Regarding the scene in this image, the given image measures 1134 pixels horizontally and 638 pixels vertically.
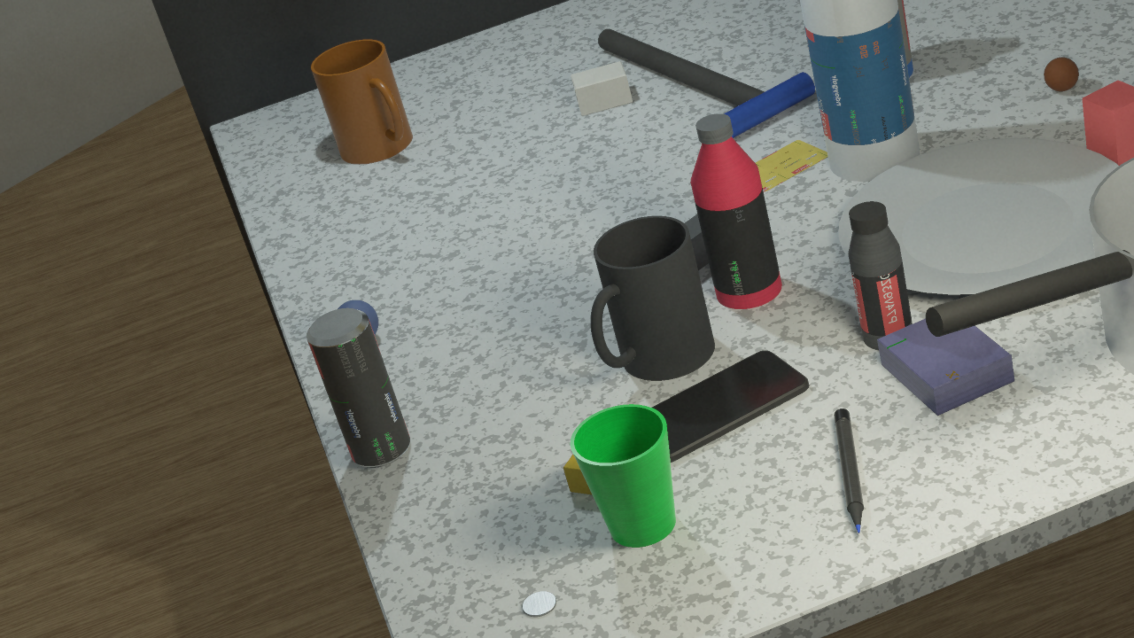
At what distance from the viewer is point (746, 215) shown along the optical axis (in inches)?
62.44

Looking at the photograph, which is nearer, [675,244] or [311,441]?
[675,244]

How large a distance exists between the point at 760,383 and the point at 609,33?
2.394 ft

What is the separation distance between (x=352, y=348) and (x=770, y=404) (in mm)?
343

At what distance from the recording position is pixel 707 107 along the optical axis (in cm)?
197.6

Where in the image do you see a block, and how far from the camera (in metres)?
[601, 88], 2.014 metres

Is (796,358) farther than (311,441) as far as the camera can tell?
No

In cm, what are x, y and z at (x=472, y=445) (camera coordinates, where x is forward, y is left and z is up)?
(156.0, 8.0, -10.7)

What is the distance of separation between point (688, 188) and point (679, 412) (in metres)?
0.386

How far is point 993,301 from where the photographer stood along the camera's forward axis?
52.09 inches

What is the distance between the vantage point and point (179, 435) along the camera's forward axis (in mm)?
3333

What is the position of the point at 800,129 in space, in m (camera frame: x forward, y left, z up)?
(1.887, -0.239, 0.194)

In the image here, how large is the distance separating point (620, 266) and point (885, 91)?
1.073ft

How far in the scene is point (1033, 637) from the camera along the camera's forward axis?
243.4cm

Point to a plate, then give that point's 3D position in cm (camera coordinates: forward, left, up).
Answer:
[987, 212], at (166.7, -38.0, 9.7)

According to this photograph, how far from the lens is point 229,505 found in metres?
3.114

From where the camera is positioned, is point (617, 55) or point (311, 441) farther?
point (311, 441)

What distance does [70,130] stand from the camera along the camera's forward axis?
450.3 cm

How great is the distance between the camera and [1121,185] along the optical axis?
4.836 ft
